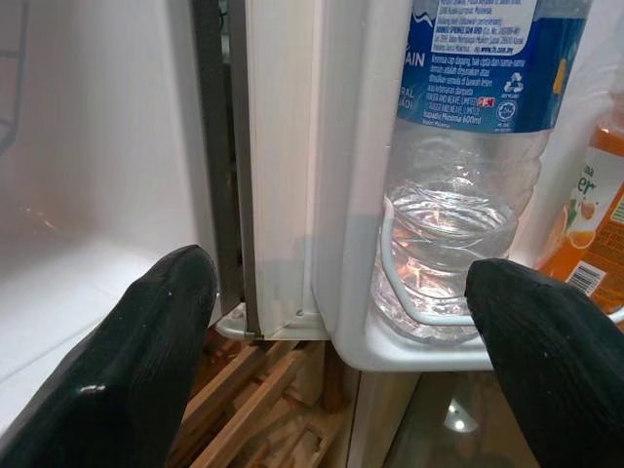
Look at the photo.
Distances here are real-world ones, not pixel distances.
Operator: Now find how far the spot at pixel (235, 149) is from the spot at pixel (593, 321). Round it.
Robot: 0.18 m.
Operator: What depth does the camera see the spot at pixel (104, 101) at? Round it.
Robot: 0.22 m.
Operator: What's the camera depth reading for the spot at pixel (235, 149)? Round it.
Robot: 0.21 m.
